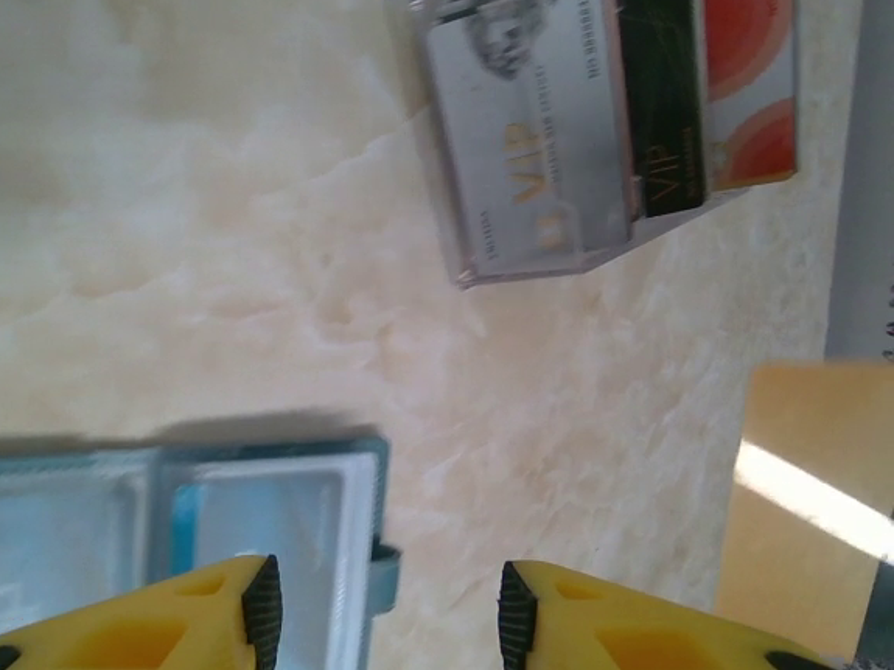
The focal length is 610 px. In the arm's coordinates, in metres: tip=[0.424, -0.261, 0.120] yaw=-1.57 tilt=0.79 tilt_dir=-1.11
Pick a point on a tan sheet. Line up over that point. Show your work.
Tan sheet: at (817, 515)
Spot straight below the gripper: (148, 451)
Offset right in the picture ~ 0.115 m
Offset up in the picture ~ -0.010 m
Picture right, in the arm's axes = (cos(yaw), sin(yaw)) = (cos(-1.57), sin(-1.57)) = (0.001, -1.000)
Picture up, in the arm's axes = (-sin(yaw), cos(yaw)) = (1.000, 0.001)
Move = offset right * picture right + offset up * picture up = 0.115 * (0.001, -1.000) + (-0.010) * (1.000, 0.001) = (-0.010, -0.115) m
New position = tip + move = (0.424, -0.261) + (-0.010, -0.115) = (0.414, -0.376) m
Length of the move = sqrt((-0.010)**2 + (-0.115)**2) = 0.115 m
Lined up already (within 0.02 m)? 0.115 >= 0.02, so no
